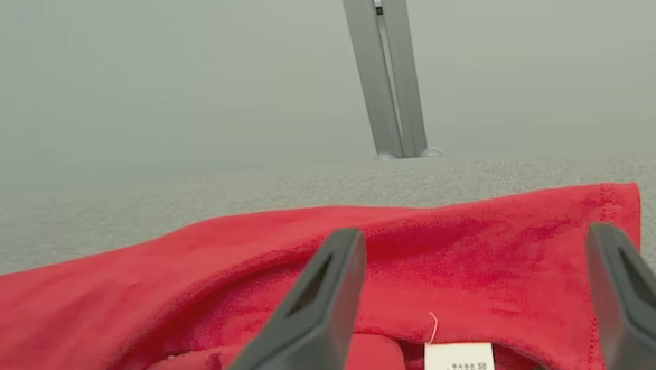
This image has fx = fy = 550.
Question: The spot at (x=104, y=95) is how far from the camera? (in mm) No need to be exact.
Answer: 875

Question: Would the spot at (x=194, y=17) be more than 600 millimeters from the camera in this shot? Return a boolean.
Answer: True

Question: Compared with the spot at (x=633, y=10), is the spot at (x=310, y=354) farther from the camera? Return a boolean.
Answer: False

Question: How far back from the spot at (x=294, y=213) is the spot at (x=187, y=6) along the optical axis? (in mm) No need to be exact.
Answer: 489

Question: The spot at (x=472, y=80) is how far from the camera? (in mm) No need to be exact.
Answer: 714

Question: Judging from the image, how far is the spot at (x=294, y=213) from the spot at (x=310, y=354)? (in mm) No need to be exact.
Answer: 201

